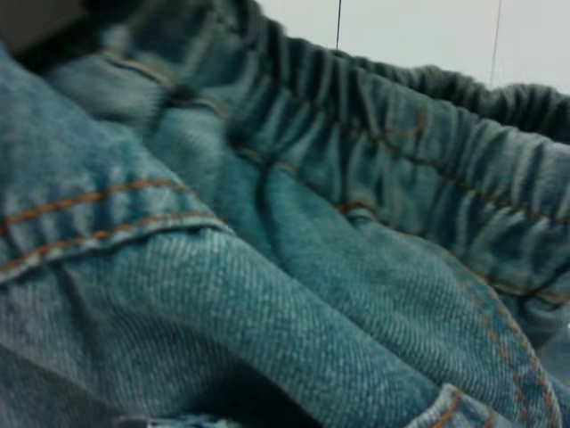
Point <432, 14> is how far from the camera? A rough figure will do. About 40 inches.
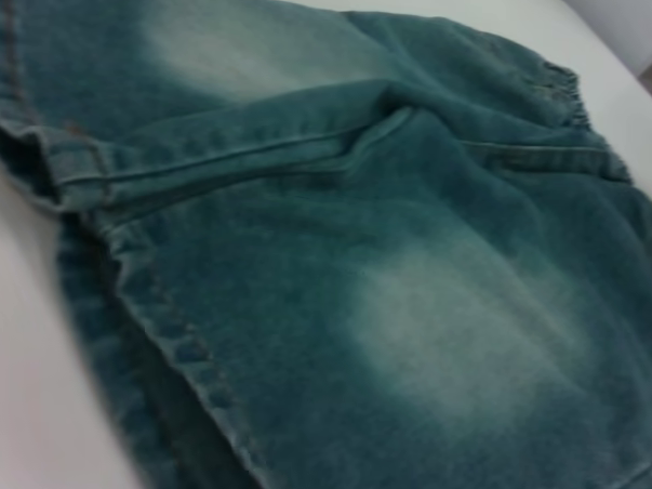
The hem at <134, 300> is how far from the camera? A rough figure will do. About 9 inches.
